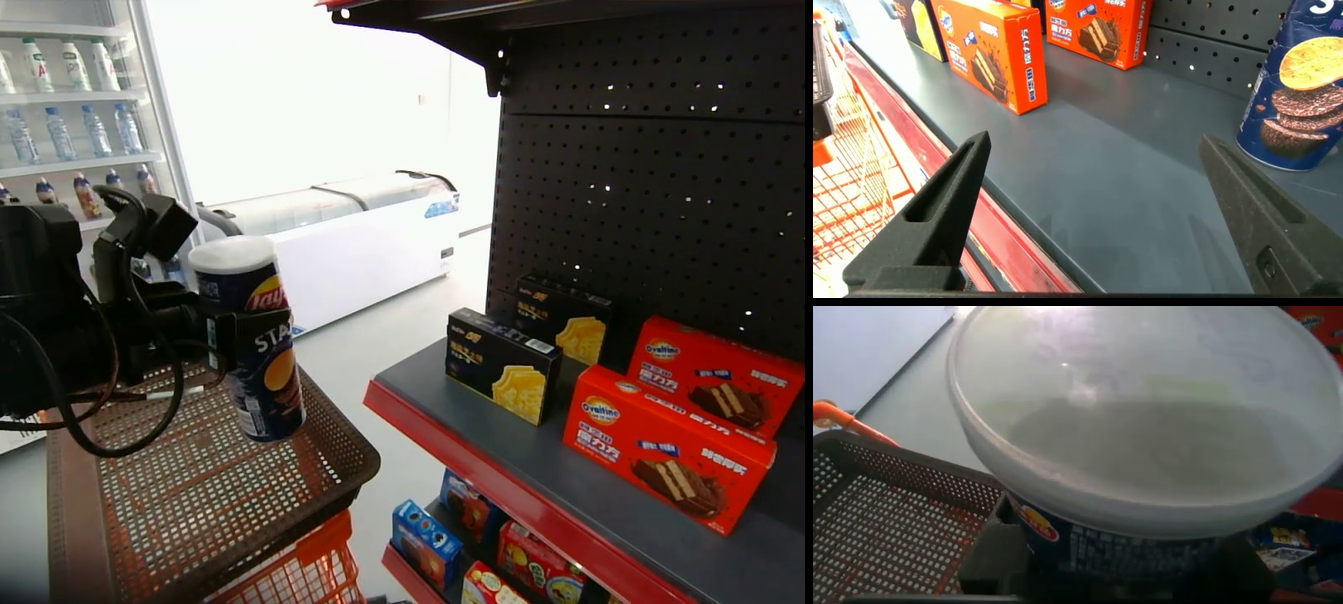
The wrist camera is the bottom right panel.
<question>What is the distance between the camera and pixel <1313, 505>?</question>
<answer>From the lens, pixel <1313, 505> is about 33.8 centimetres away.</answer>
